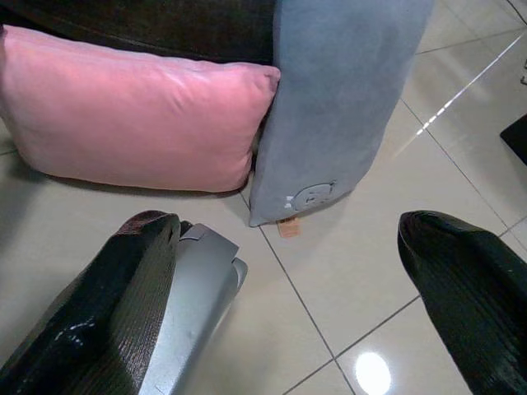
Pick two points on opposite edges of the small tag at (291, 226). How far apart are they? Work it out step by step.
Physical size ≈ 4.2 cm
Edges: (279, 230), (299, 225)
Apparent size = √((299 − 279)² + (230 − 225)²) = 21 px
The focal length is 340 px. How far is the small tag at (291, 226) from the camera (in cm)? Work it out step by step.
Depth = focal length × physical size / apparent size = 340 × 4.2 / 21 = 68.0 cm
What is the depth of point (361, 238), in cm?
68.0
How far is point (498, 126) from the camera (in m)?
0.96
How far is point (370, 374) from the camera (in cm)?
57.1
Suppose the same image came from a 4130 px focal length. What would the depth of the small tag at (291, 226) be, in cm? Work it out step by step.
Depth = focal length × physical size / apparent size = 4130 × 4.2 / 21 = 826.0 cm
